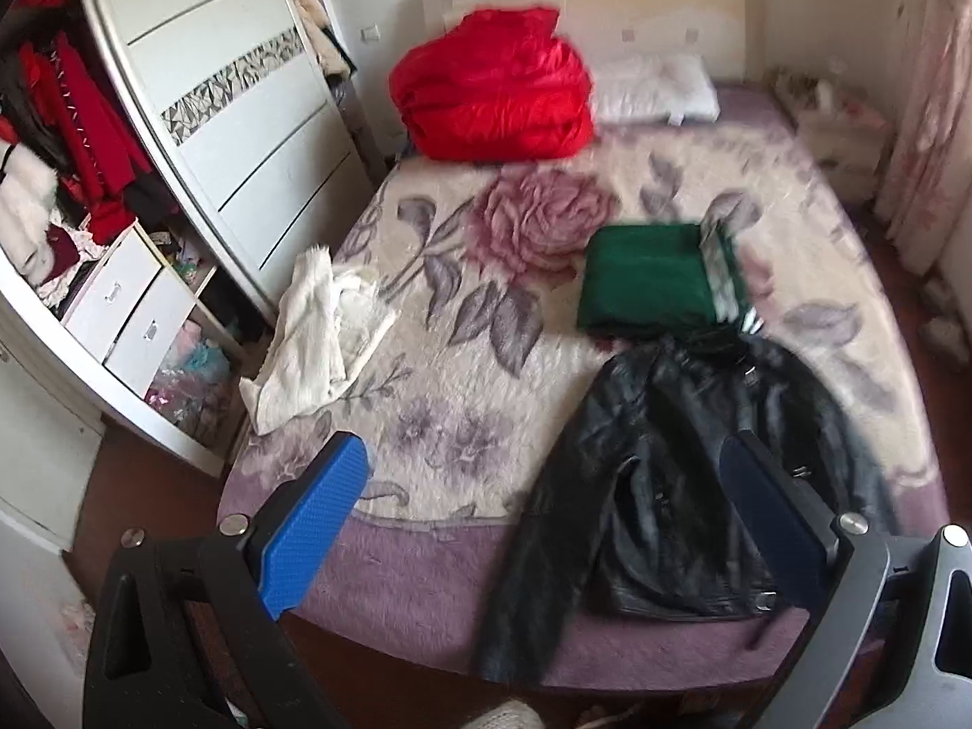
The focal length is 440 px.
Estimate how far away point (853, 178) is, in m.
1.444
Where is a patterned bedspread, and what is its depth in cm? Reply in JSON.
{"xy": [464, 398], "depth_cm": 78.1}
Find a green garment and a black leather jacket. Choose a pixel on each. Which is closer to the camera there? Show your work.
Green garment: at (645, 283), depth: about 78.4 cm
Black leather jacket: at (630, 517), depth: about 58.1 cm
Depths: 58.1 < 78.4
Answer: black leather jacket
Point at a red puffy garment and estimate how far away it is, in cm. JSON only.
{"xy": [499, 89], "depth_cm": 109.7}
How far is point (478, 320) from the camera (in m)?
0.895
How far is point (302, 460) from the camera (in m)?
0.726
